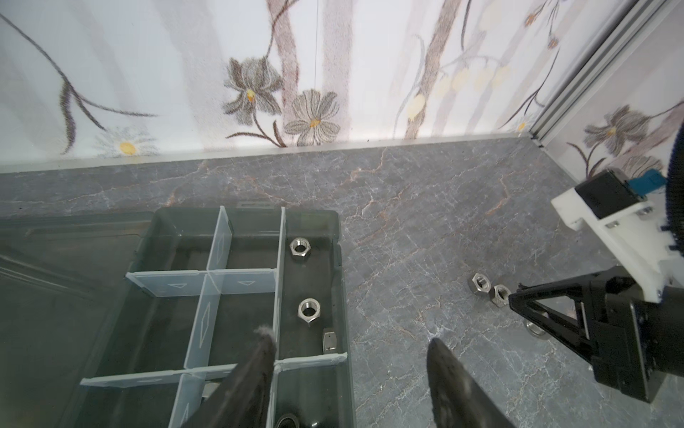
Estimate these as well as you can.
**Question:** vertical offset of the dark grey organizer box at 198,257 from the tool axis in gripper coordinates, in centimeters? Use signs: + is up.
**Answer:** -7.9

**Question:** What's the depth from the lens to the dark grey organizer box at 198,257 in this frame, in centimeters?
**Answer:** 27.1

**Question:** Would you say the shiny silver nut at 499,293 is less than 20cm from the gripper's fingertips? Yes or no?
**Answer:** no

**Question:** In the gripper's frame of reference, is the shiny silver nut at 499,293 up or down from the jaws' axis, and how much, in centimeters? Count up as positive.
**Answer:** -14.5

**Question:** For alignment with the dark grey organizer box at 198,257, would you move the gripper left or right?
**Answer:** left

